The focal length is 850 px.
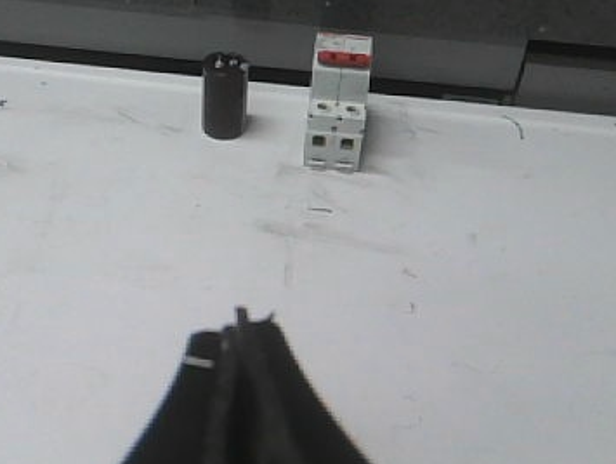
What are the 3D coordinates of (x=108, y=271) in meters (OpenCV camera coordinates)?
(-0.108, 0.022, 0.460)

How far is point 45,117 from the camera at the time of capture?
56.0 centimetres

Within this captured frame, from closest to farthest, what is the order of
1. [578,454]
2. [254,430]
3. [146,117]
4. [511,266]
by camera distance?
[254,430]
[578,454]
[511,266]
[146,117]

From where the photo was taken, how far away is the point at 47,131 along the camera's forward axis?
549 mm

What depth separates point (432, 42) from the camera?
23.20 inches

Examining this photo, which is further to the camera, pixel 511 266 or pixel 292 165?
pixel 292 165

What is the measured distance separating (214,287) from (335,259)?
0.233 ft

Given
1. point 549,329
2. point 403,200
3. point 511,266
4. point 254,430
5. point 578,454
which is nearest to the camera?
point 254,430

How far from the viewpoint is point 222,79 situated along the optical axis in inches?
20.71

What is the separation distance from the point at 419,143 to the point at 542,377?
0.19m

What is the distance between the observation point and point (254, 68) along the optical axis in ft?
2.02

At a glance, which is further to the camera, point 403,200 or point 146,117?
point 146,117

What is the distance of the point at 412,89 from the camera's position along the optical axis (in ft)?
2.03

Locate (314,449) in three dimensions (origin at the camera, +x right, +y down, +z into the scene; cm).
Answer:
(0.1, 2.1, 8.4)

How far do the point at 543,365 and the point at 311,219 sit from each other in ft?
0.49

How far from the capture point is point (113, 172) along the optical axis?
1.711 feet

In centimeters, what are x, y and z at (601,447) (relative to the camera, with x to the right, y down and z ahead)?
(12.9, 9.5, 40.8)

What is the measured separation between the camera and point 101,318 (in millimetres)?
435

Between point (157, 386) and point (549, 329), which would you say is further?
point (549, 329)

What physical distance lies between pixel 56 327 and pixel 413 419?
180mm

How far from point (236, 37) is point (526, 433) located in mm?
329

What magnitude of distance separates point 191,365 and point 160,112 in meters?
0.49

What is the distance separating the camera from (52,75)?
599mm
